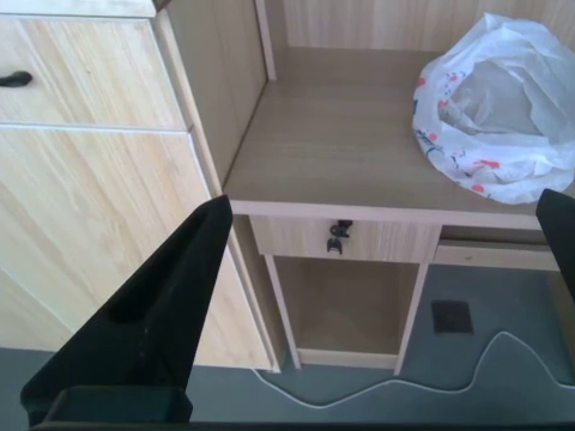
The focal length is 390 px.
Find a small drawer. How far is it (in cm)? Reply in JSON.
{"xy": [382, 241], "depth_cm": 61.5}
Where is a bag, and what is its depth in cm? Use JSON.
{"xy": [509, 115], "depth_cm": 67.1}
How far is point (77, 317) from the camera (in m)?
0.85
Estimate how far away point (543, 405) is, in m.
1.02
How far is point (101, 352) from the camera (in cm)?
7.4
